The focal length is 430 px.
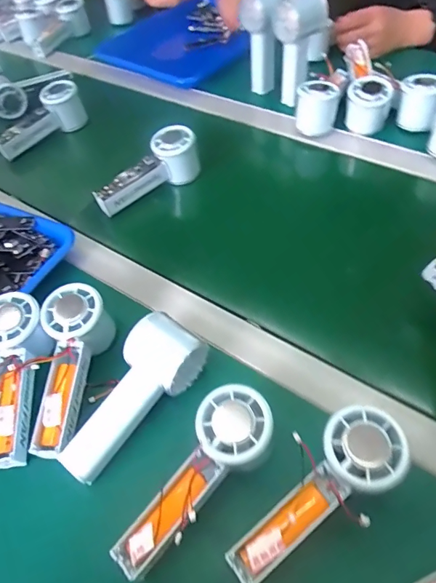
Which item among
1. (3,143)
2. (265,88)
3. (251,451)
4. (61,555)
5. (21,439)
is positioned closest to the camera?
(251,451)

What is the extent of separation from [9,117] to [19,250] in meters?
0.390

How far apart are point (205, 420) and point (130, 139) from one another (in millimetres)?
619

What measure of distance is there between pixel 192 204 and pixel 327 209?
28.7 centimetres

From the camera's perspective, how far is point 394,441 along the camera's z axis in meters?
0.309

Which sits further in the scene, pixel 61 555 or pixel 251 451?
pixel 61 555

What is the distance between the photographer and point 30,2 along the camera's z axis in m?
0.904

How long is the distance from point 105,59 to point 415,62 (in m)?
0.578

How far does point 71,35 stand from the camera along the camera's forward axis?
36.91 inches

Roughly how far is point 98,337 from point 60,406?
6.7 cm

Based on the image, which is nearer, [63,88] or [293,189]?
[63,88]

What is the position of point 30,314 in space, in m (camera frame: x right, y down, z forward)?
(-0.174, 0.021, 0.405)

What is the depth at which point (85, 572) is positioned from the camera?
1.584 feet

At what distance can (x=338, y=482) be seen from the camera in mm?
317

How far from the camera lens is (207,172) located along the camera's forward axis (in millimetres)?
797

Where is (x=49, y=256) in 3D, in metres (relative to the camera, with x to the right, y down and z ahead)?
(-0.191, -0.040, 0.489)

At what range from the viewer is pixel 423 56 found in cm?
79.8

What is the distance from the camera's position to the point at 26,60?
933 millimetres

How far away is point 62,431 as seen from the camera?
1.206 ft

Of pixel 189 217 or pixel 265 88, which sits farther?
pixel 189 217

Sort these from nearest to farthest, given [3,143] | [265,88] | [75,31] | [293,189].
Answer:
[3,143]
[265,88]
[293,189]
[75,31]

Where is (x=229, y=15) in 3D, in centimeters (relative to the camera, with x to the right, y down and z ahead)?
(2.2, -54.6, 84.2)

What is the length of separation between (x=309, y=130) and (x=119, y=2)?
2.084 ft
